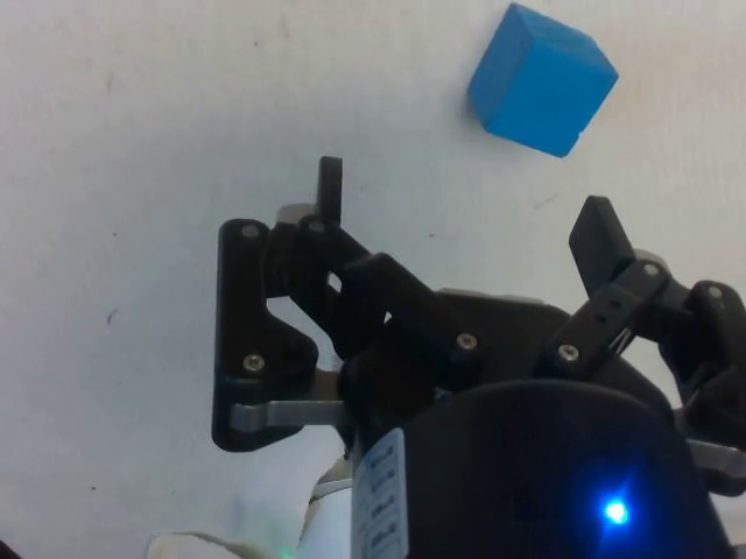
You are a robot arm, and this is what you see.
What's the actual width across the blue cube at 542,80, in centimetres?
Around 6.7 cm across.
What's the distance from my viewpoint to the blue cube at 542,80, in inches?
It's roughly 13.3 in from the lens.
